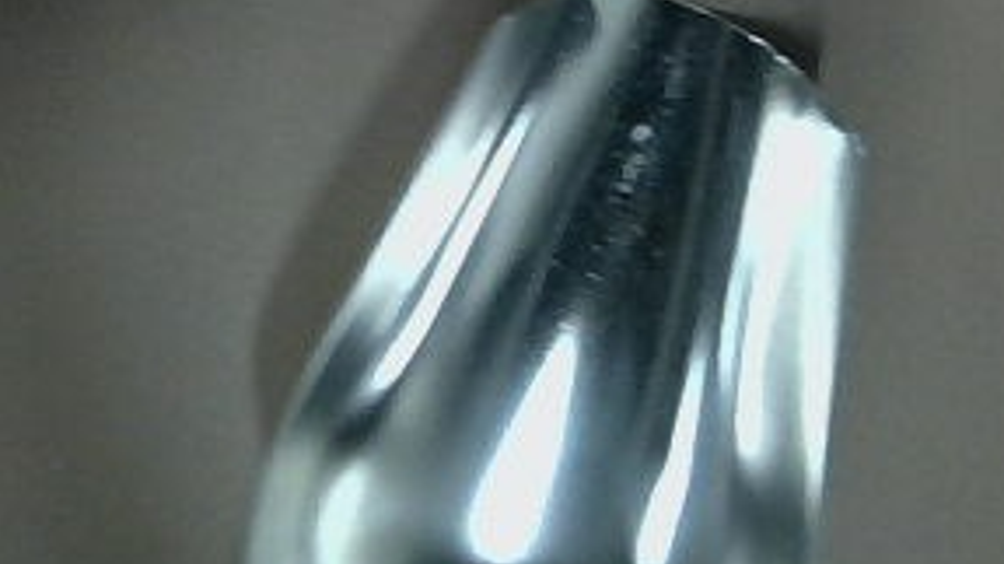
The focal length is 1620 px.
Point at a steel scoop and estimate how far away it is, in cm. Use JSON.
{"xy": [529, 548], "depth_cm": 28.7}
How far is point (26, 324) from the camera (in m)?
0.301
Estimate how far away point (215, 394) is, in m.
0.305
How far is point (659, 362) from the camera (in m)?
0.290
